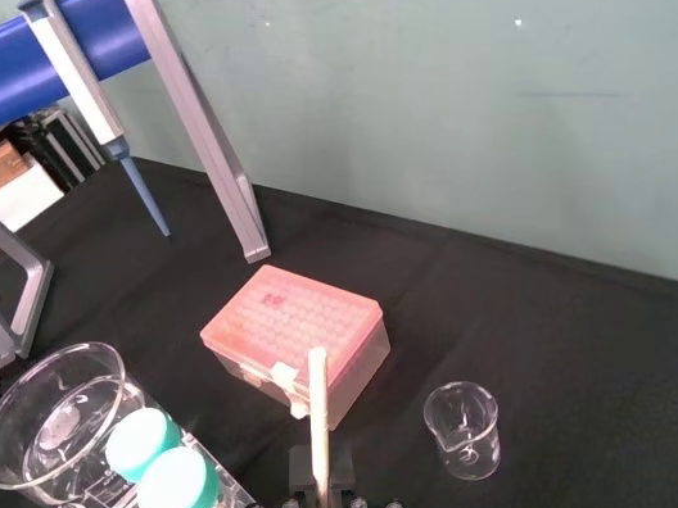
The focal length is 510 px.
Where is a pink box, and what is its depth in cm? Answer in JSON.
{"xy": [283, 314], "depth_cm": 37.4}
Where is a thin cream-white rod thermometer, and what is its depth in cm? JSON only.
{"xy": [320, 429], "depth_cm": 15.5}
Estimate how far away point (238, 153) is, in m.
1.141
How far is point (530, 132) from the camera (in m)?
0.650
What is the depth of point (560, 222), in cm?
71.7
